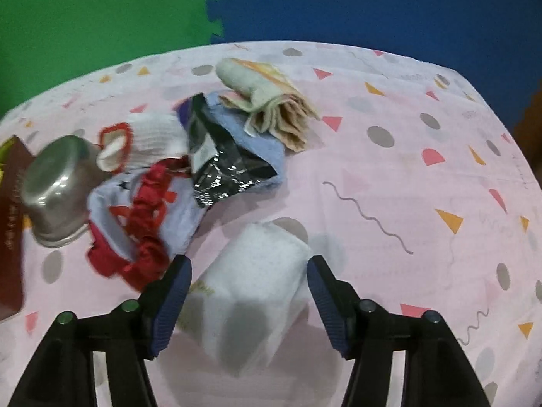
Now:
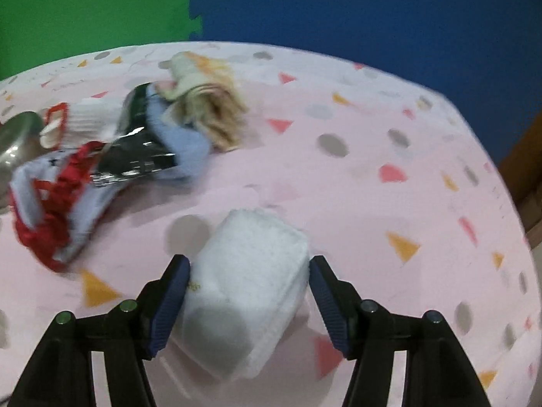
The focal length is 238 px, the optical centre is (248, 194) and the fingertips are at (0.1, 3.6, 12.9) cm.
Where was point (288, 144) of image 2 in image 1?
[345, 139]
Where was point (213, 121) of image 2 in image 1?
[287, 127]
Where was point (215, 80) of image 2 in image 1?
[286, 89]
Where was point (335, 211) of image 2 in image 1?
[395, 196]
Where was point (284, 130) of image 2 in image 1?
[338, 127]
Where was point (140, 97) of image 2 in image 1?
[201, 108]
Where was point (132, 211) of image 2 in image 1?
[222, 222]
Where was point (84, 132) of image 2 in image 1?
[150, 150]
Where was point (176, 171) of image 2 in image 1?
[271, 179]
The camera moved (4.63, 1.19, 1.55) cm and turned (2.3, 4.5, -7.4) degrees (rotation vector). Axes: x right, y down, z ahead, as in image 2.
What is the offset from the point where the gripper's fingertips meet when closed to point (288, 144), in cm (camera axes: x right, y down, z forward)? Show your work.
Match in image 1: (345, 139)
Lens distortion: too large to triangulate
Estimated depth ≈ 20.5 cm
Right of the camera ≈ 3.6 cm
Down from the camera ≈ -4.4 cm
Offset = (right, down, depth) - fingertips = (3.6, -4.4, 20.5) - (0.1, 3.6, 12.9) = (3.5, -8.0, 7.6) cm
Between the fingers? no
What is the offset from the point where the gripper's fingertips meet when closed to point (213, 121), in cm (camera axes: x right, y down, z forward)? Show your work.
Match in image 1: (287, 127)
Lens distortion: small
Without the rotation = (287, 127) rotated by (-2.3, -4.5, 7.4) degrees = (275, 142)
Disparity in x = 275 - 213 = 62 px
Pixels from centre = 275 - 248 = 27 px
Depth = (focal length × move right - pixels from centre × move ahead) / disparity = (238 × 4.63 - 27 × 1.55) / 62 = (1101.94 - 41.85) / 62 = 1060.09 / 62 = 17.1 cm
Right of the camera ≈ -2.6 cm
Down from the camera ≈ -5.5 cm
Offset = (right, down, depth) - fingertips = (-2.6, -5.5, 17.1) - (0.1, 3.6, 12.9) = (-2.7, -9.1, 4.2) cm
Between the fingers? no
